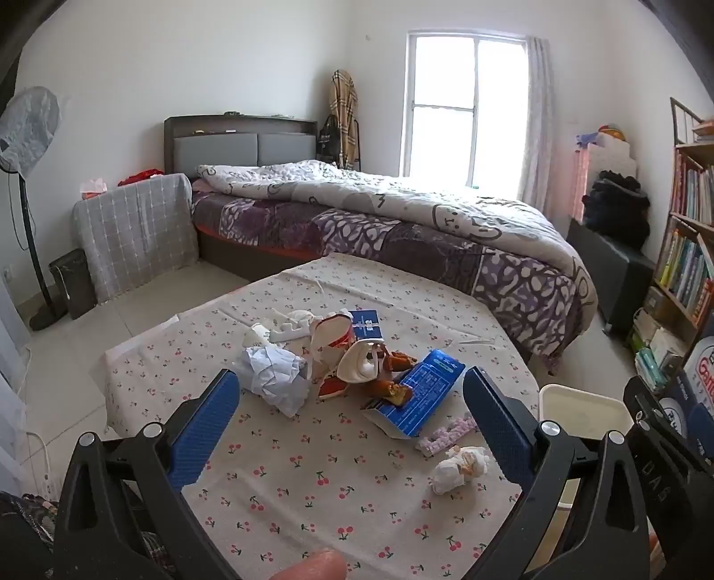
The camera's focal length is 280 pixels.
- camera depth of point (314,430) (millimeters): 293
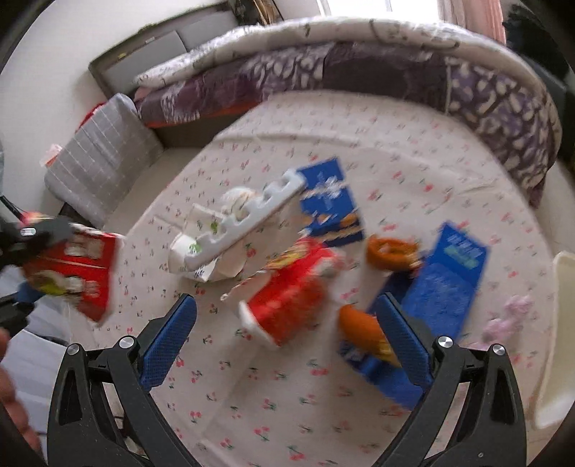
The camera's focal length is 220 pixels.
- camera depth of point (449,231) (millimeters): 149
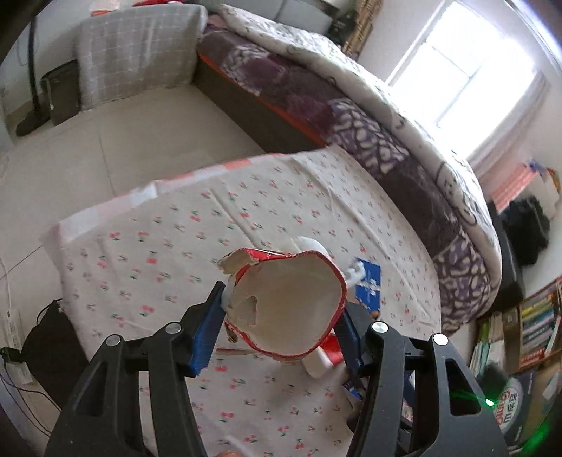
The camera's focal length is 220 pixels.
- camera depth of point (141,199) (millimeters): 269
